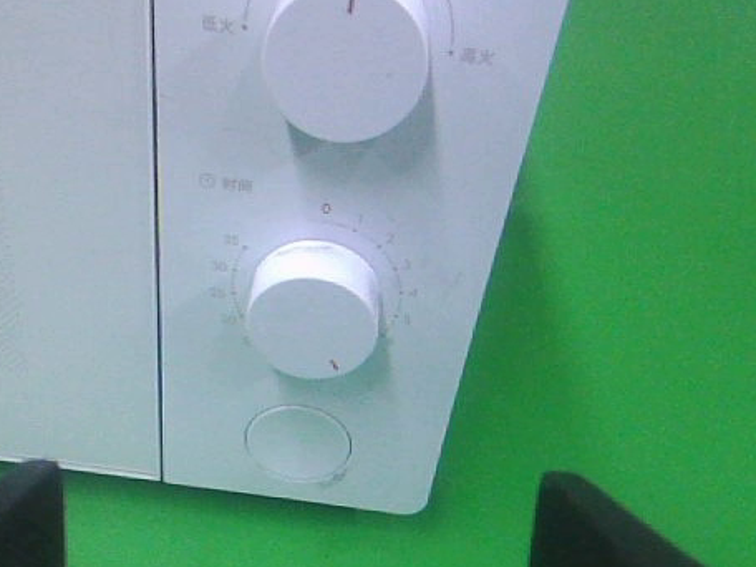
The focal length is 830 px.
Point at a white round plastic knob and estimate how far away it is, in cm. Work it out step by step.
Location: (345, 47)
Opposite edges: (264, 48), (426, 48)
Apparent size = 426 - 264 = 162 px
Real size ~ 3.5 cm
Depth = focal length * real size / apparent size = 830 * 3.5 / 162 = 17.9 cm
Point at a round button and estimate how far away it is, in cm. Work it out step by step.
Location: (300, 445)
Opposite edges: (246, 443), (350, 443)
Apparent size = 350 - 246 = 104 px
Real size ~ 3.4 cm
Depth = focal length * real size / apparent size = 830 * 3.4 / 104 = 27.1 cm
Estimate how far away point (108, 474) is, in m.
0.310
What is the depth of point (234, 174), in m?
0.213
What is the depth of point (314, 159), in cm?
20.9
